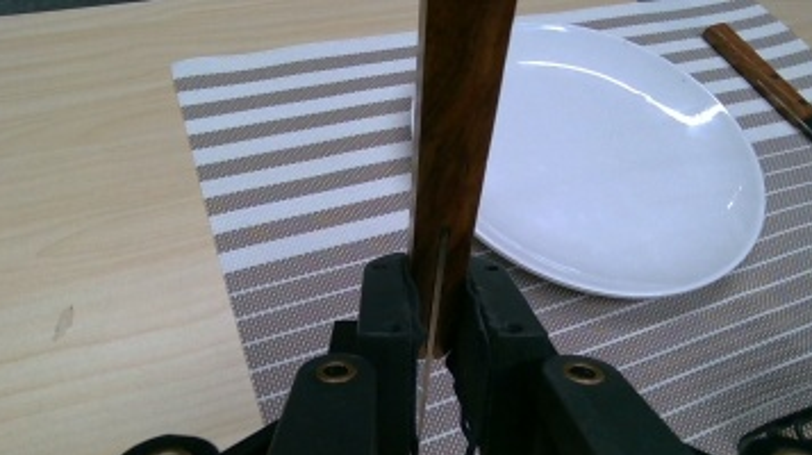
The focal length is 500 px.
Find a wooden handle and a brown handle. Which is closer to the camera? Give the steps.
Wooden handle: pixel (442, 160), depth ≈ 7.7 cm
Brown handle: pixel (738, 51), depth ≈ 34.9 cm
Compare the depths: 7.7 < 34.9
Closer to the camera: wooden handle
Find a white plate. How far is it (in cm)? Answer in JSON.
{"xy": [624, 196], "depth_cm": 27.5}
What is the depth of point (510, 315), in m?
0.09
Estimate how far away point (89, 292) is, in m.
0.22
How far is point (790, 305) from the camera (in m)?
0.26
